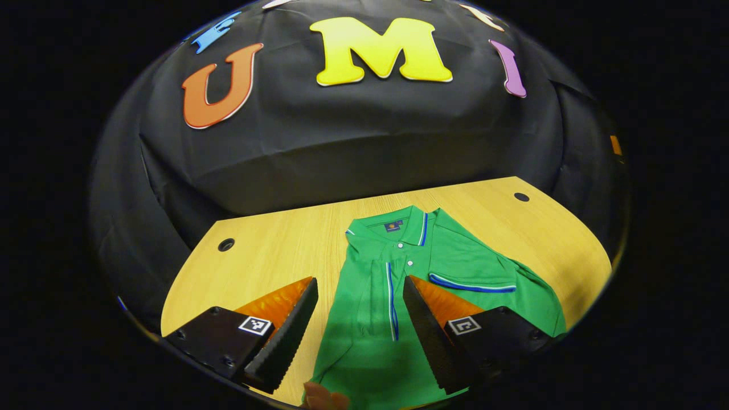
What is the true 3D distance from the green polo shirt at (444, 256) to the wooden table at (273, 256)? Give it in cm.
30.9 centimeters
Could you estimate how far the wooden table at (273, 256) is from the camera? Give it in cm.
31.2 centimeters
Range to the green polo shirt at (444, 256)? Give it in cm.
26.1 centimeters
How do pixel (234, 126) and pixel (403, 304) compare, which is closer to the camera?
Pixel (403, 304)
